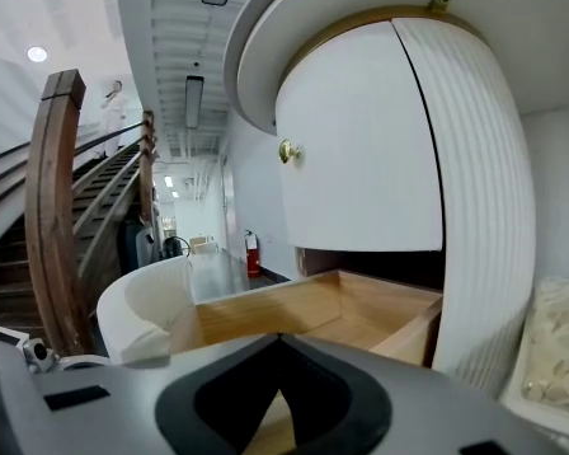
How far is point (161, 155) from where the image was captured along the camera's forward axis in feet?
12.04

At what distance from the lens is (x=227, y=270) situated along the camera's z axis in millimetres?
2240

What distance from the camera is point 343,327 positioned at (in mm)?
323

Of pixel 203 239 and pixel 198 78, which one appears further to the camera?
pixel 203 239

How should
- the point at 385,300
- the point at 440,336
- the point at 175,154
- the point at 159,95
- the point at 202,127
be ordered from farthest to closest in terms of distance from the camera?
the point at 175,154, the point at 202,127, the point at 159,95, the point at 385,300, the point at 440,336

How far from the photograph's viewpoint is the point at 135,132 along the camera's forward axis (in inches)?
95.48

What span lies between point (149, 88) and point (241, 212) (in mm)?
2160

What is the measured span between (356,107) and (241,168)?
2.44 meters

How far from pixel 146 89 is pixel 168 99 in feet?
1.59

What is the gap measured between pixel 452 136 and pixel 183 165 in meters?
4.47

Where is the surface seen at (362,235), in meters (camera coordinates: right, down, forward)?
(0.068, 0.007, 0.160)

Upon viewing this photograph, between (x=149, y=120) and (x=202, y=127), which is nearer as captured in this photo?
(x=149, y=120)

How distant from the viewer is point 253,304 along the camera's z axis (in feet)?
0.95

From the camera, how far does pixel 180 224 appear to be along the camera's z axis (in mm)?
3692

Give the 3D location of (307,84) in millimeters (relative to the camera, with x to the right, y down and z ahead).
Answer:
(26, -161, 190)

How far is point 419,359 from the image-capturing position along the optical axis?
5.53 inches

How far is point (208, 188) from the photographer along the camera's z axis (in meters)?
3.88

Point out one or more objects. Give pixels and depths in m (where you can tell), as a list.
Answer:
- wooden staircase rail (57, 214)
- wooden drawer (324, 309): 0.346 m
